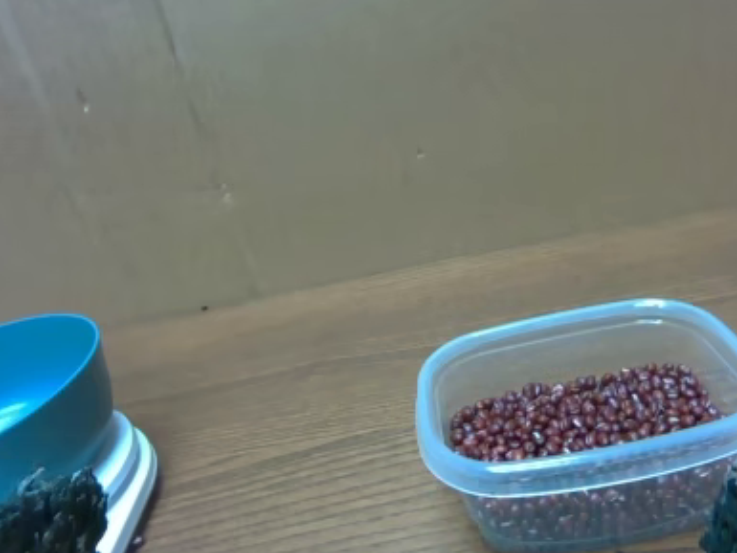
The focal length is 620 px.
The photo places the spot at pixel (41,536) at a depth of 81 millimeters.
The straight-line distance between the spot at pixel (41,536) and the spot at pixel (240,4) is 534 millimeters.
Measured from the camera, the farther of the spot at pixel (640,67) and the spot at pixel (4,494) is the spot at pixel (640,67).
